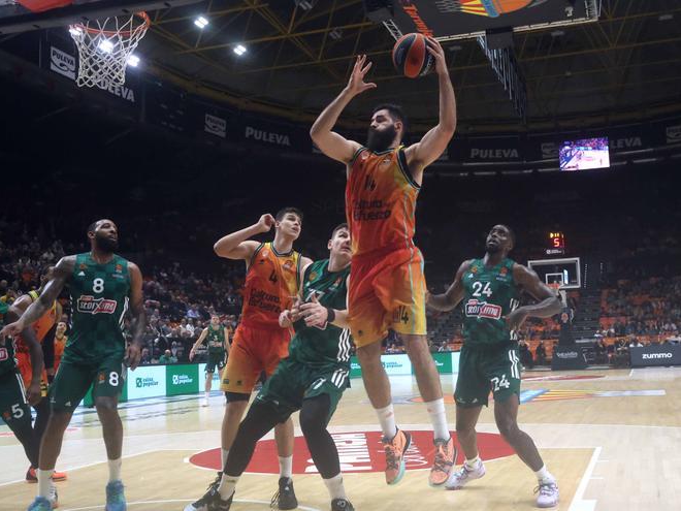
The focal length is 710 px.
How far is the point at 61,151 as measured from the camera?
26.9m

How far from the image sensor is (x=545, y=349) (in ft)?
92.6

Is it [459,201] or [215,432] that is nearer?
[215,432]

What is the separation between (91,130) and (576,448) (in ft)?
74.0

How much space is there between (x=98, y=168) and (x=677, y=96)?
993 inches

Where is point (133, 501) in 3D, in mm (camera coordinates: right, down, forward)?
(-1711, 2033, 5949)

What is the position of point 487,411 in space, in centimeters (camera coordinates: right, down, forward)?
(267, 282, 1291)

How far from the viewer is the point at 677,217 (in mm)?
35152

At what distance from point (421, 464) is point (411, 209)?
3.83m

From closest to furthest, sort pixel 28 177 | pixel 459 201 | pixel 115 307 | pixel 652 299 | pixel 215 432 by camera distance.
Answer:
1. pixel 115 307
2. pixel 215 432
3. pixel 28 177
4. pixel 652 299
5. pixel 459 201

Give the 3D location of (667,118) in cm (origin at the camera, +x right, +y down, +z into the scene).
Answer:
(1472, -618, 3197)

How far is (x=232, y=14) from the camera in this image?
933 inches

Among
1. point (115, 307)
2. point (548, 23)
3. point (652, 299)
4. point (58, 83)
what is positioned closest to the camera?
point (115, 307)

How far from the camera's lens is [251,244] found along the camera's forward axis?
238 inches

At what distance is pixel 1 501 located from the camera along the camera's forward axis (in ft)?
20.4

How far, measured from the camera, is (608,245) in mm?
35615

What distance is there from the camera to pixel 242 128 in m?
28.7

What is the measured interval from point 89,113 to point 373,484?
2137 centimetres

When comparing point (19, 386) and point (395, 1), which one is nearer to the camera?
point (19, 386)

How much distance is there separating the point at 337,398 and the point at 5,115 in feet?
74.0

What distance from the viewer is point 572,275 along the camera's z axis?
27.6m

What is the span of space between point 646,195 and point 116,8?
34175mm

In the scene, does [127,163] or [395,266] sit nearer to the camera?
[395,266]
